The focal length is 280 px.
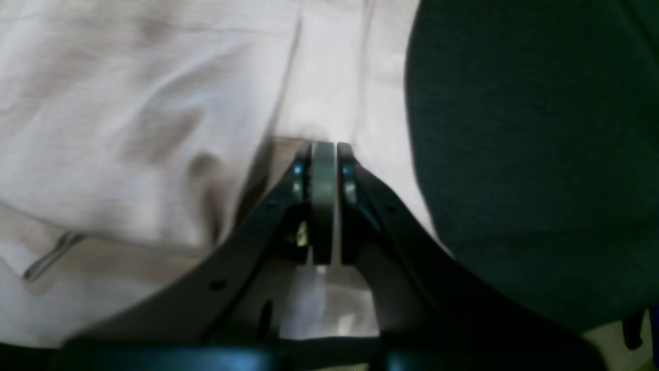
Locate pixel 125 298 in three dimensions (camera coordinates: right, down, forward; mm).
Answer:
(-104, 57, 142)

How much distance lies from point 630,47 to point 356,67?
0.14m

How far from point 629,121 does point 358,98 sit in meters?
0.14

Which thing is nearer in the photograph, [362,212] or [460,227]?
[362,212]

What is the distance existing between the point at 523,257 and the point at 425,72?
0.350 ft

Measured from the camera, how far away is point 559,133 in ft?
0.46

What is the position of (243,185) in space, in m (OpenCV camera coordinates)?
(-0.039, 0.000, 0.127)

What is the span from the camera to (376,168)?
0.14 meters

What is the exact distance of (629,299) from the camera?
0.481 ft

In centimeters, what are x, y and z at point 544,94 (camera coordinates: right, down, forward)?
(10.7, -4.5, 13.9)

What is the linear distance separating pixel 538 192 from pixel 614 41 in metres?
0.08

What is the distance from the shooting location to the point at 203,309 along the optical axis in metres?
0.05

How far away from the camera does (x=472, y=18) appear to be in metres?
0.14

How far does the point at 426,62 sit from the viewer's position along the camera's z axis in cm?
13.7

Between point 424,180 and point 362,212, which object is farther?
point 424,180

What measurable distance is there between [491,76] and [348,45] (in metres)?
0.07

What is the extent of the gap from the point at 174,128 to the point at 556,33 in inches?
7.40

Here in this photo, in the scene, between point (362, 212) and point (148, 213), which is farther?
point (148, 213)

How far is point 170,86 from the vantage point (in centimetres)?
12.4

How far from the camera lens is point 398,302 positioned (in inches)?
2.62

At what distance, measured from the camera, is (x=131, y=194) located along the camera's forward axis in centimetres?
12.6
